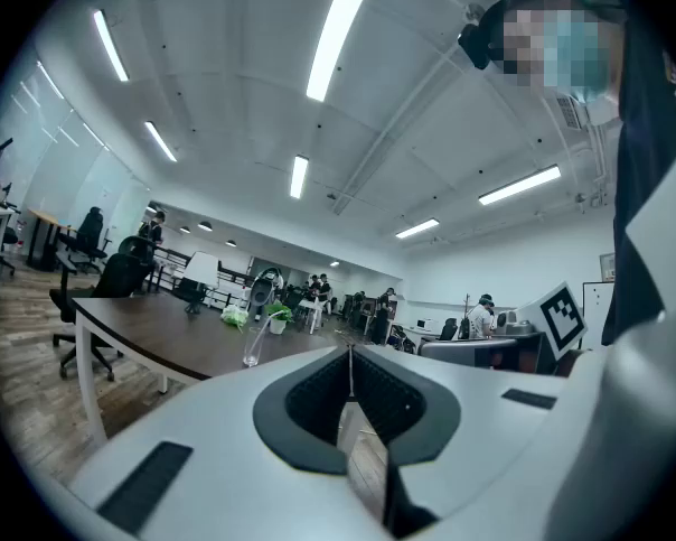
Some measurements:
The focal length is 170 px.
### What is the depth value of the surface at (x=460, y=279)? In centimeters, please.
340.9 centimeters.

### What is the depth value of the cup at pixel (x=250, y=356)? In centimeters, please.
55.3 centimeters.

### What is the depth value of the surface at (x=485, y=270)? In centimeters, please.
288.0 centimeters.

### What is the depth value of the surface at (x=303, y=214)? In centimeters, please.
442.3 centimeters.

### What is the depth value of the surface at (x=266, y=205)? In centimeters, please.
415.7 centimeters.

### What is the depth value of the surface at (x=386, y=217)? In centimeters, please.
423.7 centimeters.

